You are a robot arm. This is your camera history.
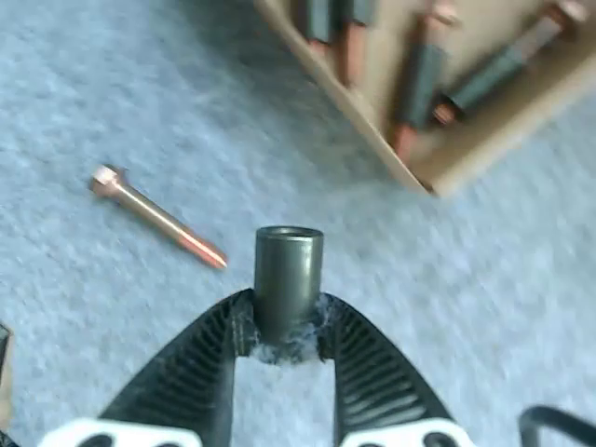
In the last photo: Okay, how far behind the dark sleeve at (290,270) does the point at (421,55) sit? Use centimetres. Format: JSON {"estimate_cm": 8.3}
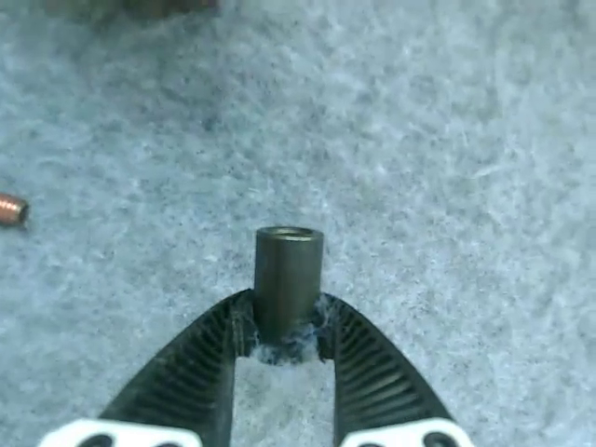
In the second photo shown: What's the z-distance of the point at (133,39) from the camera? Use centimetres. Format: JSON {"estimate_cm": 14.7}
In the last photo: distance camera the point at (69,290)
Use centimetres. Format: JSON {"estimate_cm": 15.1}
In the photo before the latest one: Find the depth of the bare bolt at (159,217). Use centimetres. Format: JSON {"estimate_cm": 20.6}
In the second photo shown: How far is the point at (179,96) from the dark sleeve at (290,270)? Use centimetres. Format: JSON {"estimate_cm": 8.6}
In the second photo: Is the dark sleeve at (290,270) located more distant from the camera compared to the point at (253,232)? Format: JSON {"estimate": false}
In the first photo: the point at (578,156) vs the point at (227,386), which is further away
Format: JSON {"estimate": "point at (578,156)"}
